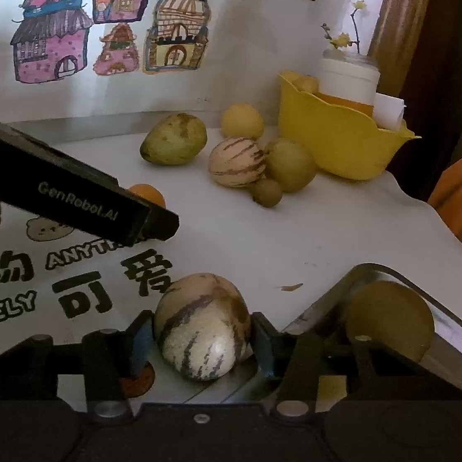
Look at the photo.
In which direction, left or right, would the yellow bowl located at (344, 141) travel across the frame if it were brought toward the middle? left
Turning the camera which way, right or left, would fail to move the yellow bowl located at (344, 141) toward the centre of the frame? left
